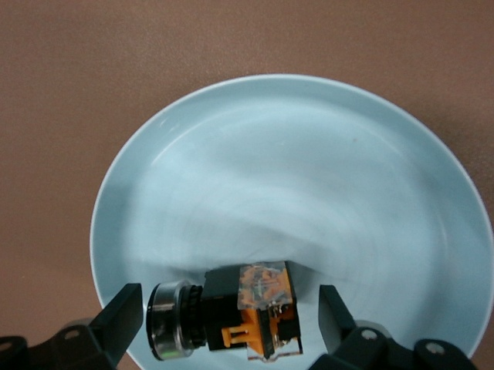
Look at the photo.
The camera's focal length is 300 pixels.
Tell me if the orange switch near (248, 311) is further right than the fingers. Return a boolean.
True
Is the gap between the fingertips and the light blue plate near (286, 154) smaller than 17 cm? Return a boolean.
True
